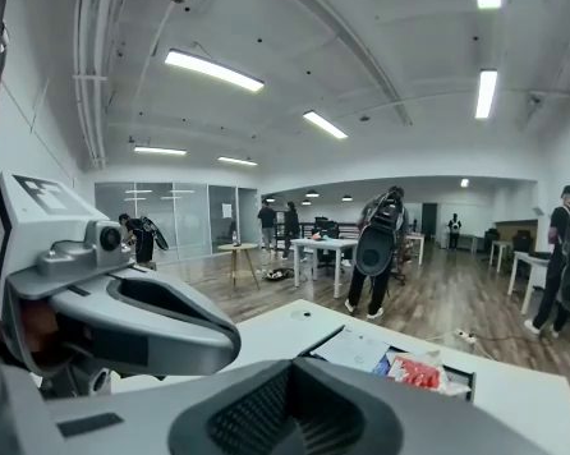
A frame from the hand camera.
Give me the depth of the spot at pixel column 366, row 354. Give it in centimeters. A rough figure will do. 23 cm.
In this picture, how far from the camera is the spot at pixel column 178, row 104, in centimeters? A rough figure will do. 319 cm.
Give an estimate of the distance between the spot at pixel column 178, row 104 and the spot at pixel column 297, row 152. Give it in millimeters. 3179 mm.
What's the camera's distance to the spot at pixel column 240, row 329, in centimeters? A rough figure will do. 46 cm.
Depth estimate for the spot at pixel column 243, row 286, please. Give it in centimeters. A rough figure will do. 300 cm.
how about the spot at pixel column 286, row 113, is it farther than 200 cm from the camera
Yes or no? Yes.
